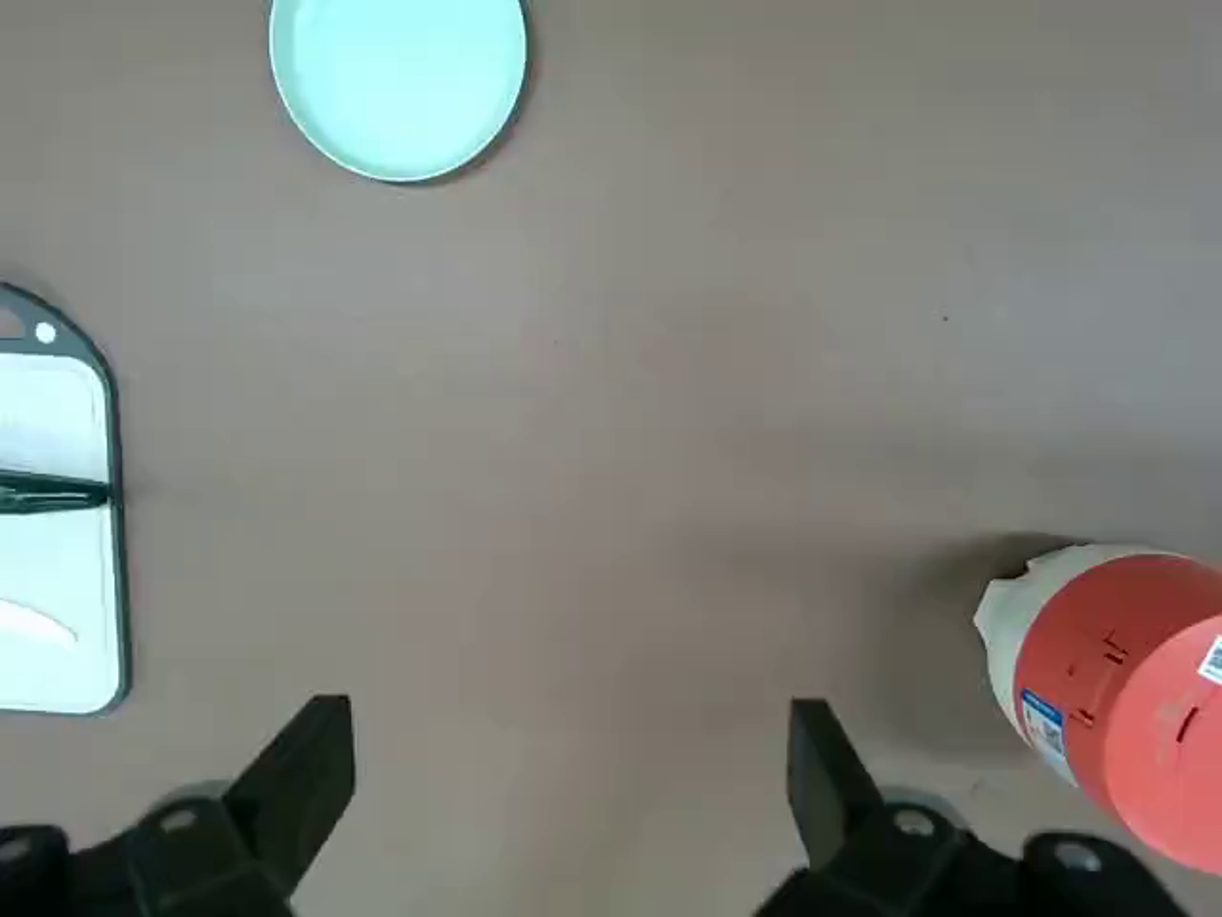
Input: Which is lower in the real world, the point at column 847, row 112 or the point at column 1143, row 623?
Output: point at column 847, row 112
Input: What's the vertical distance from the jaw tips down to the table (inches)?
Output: 17.5
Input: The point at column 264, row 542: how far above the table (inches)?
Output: 0.0
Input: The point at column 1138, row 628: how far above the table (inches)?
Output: 6.1
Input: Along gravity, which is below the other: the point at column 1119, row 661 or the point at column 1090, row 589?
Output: point at column 1090, row 589
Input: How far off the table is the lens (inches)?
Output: 23.2
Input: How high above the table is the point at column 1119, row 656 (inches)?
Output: 6.3
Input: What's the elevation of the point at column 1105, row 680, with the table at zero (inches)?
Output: 6.4
